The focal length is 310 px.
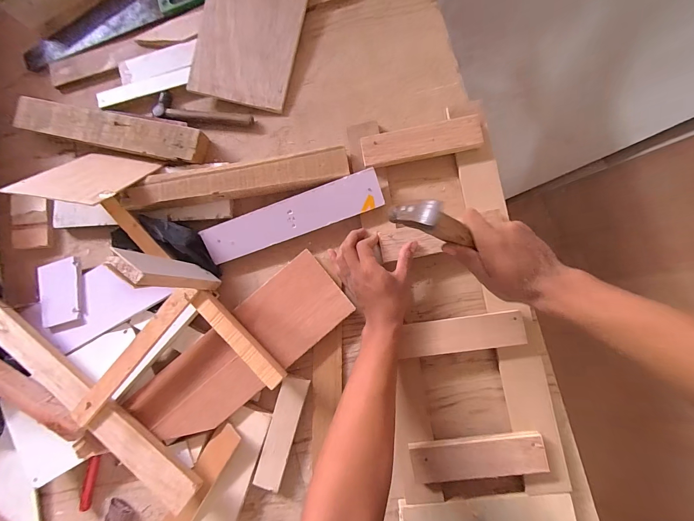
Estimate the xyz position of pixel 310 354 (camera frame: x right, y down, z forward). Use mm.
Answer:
(-59, 153, 510)

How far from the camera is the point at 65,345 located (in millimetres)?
562

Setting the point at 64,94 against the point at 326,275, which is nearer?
the point at 326,275

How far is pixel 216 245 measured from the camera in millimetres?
528

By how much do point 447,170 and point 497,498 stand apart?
1.671ft

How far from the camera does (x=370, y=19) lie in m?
0.568

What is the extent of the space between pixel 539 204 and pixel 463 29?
26.25 inches

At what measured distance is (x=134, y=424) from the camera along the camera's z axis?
0.498 meters

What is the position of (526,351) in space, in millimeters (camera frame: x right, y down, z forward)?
(270, 137, 470)

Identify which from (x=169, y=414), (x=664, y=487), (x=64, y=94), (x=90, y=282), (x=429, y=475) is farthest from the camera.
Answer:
(x=664, y=487)

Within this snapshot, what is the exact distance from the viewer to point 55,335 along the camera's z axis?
1.845 feet

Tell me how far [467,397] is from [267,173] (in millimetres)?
476

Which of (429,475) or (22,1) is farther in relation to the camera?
(22,1)

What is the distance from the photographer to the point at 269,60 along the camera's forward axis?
0.556 m

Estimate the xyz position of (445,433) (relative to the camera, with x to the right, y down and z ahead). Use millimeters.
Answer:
(153, 269, 485)

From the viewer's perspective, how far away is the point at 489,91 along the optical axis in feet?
3.360

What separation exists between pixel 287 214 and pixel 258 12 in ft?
1.225

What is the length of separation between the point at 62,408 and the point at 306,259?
45.6 centimetres

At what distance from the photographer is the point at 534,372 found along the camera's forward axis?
0.467m

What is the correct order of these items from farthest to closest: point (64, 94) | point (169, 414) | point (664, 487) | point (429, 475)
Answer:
1. point (664, 487)
2. point (64, 94)
3. point (169, 414)
4. point (429, 475)

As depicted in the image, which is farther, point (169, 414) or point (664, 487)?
point (664, 487)

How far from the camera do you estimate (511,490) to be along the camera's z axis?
0.462 meters

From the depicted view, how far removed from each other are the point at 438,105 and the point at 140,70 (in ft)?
1.831
